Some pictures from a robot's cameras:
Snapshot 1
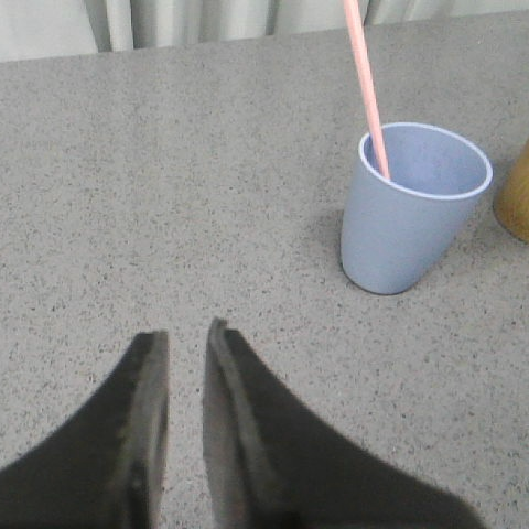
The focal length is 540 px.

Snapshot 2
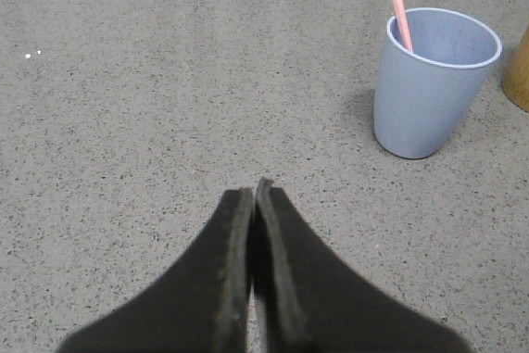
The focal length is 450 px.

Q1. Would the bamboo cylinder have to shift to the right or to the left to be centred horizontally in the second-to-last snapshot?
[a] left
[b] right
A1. a

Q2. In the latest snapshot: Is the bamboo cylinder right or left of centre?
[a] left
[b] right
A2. b

